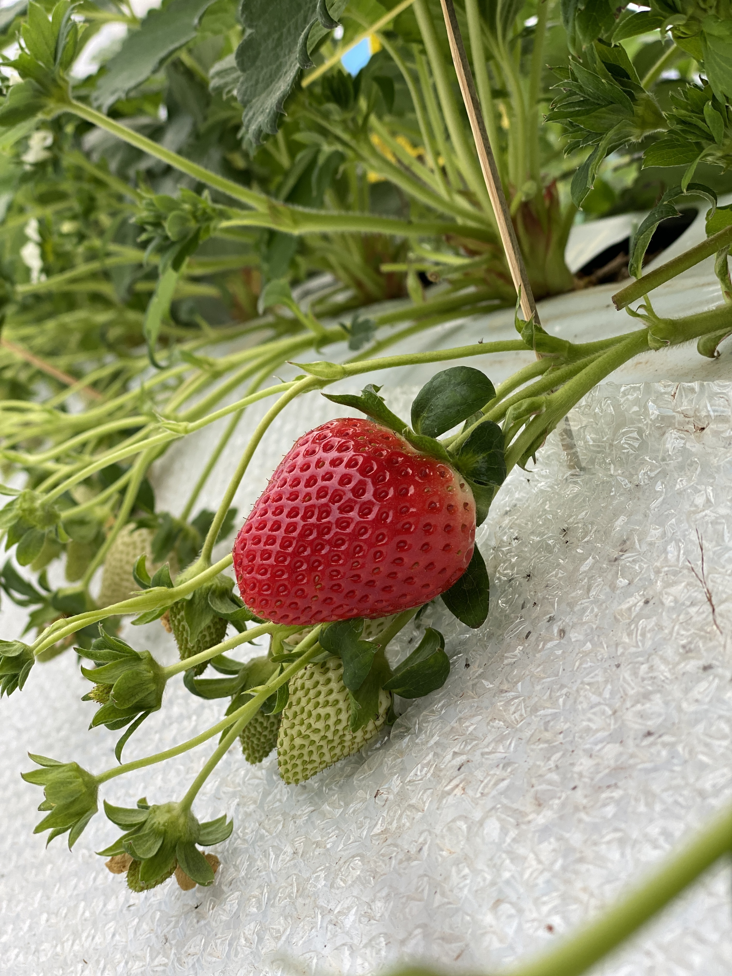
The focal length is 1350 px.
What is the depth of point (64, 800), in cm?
23.9
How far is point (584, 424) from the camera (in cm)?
27.0
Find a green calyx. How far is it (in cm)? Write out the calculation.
Position in the image: (440, 419)
Edges: (370, 384), (505, 466)
Size in the image = √((505 − 370)² + (466 − 384)²) = 158 px
True size ≈ 2.8 cm
Depth = focal length × true size ÷ size in the image = 1350 × 2.8 ÷ 158 = 23.9 cm
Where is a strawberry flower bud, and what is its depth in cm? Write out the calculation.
Position in the image: (164, 842)
Edges: (100, 851), (224, 839)
Size in the image = √((224 − 100)² + (851 − 839)²) = 125 px
True size ≈ 2.3 cm
Depth = focal length × true size ÷ size in the image = 1350 × 2.3 ÷ 125 = 24.8 cm
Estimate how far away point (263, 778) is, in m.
0.269
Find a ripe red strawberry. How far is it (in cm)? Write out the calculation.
Position in the image: (354, 529)
Edges: (235, 570), (469, 488)
Size in the image = √((469 − 235)² + (570 − 488)²) = 248 px
True size ≈ 4.2 cm
Depth = focal length × true size ÷ size in the image = 1350 × 4.2 ÷ 248 = 22.9 cm
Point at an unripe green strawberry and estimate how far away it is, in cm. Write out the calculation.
Position in the image: (321, 722)
Edges: (291, 782), (343, 666)
Size in the image = √((343 − 291)² + (782 − 666)²) = 127 px
True size ≈ 2.3 cm
Depth = focal length × true size ÷ size in the image = 1350 × 2.3 ÷ 127 = 24.4 cm
